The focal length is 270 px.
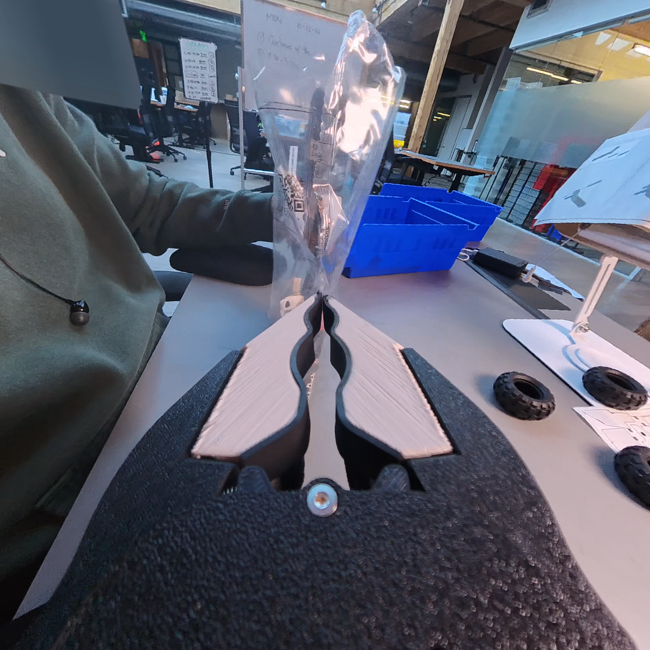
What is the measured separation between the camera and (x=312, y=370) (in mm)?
283

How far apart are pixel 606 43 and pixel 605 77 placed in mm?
410

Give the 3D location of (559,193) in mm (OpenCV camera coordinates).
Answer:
(341, -191, 397)

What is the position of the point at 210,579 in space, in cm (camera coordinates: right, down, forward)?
(-1.8, 3.9, 4.2)

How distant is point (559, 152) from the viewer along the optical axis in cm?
394.0

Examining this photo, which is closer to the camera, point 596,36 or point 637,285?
point 637,285

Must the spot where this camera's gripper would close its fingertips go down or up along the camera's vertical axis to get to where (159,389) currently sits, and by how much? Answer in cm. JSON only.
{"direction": "down", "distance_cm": 7.4}

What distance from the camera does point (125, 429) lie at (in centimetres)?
21.9

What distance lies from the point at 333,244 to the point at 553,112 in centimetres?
600.1

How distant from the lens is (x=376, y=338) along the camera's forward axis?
102mm

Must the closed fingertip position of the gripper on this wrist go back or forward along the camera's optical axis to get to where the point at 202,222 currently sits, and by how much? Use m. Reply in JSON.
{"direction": "forward", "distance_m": 0.267}

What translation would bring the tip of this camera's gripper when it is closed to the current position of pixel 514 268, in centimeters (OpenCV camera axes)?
(42.7, -11.3, 46.3)

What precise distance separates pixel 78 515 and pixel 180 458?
184 millimetres

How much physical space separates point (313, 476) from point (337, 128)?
221 millimetres

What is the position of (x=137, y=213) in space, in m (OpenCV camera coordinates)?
(-0.277, -0.165, 0.403)

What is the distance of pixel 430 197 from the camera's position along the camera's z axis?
2.962ft

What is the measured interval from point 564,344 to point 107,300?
1.950ft

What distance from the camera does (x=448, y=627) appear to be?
0.125 ft

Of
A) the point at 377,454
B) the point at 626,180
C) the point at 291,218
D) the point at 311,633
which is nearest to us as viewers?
the point at 311,633

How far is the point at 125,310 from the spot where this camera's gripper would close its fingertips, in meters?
0.237

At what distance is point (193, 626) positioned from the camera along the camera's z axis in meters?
0.038

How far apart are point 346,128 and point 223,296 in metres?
0.322

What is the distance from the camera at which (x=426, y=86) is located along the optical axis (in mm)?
4382

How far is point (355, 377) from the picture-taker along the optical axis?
0.278 feet

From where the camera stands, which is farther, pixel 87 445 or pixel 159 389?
pixel 159 389

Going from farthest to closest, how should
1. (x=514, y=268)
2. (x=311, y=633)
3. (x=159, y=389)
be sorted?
(x=514, y=268) > (x=159, y=389) > (x=311, y=633)

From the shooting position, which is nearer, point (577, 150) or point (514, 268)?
point (514, 268)
